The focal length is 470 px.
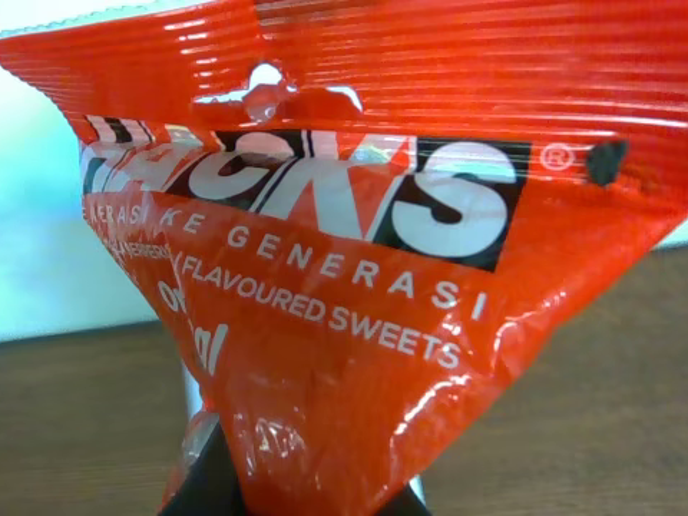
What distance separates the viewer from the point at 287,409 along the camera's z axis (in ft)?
0.21

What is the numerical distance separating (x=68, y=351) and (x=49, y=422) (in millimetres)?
48

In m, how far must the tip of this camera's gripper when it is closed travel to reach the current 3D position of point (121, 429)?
0.23

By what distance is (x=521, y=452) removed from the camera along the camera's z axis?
0.809 ft

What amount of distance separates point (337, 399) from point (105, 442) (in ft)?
0.90

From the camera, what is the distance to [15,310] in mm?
287

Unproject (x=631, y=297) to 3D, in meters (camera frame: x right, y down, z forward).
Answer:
(0.161, 0.022, 0.279)

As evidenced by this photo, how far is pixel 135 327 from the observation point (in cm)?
31.0

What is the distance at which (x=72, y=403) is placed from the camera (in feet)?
0.95

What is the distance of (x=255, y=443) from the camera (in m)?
0.06

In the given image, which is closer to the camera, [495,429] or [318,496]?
[318,496]

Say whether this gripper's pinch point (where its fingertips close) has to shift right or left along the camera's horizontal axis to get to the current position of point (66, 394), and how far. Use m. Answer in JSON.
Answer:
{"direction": "left", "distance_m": 0.175}

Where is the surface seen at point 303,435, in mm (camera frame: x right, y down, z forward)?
(-5, 23, 61)

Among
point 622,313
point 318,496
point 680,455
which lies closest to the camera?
point 318,496

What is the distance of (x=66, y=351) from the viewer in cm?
30.8

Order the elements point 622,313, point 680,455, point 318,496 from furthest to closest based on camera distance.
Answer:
point 622,313 → point 680,455 → point 318,496

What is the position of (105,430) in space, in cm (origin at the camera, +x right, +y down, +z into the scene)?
(-15.0, 10.9, 27.7)

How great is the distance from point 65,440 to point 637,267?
0.36 m

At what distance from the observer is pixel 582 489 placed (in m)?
0.24

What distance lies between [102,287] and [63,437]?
0.10 meters

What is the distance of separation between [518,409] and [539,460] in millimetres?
26

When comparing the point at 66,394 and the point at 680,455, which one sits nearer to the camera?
the point at 680,455

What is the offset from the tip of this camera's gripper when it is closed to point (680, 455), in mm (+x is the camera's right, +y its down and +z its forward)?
(170, 60, 144)

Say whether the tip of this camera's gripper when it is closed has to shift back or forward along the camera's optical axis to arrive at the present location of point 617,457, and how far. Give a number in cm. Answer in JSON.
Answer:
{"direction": "forward", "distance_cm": 14.6}

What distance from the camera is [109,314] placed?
1.003ft

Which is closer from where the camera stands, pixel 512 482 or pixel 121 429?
pixel 512 482
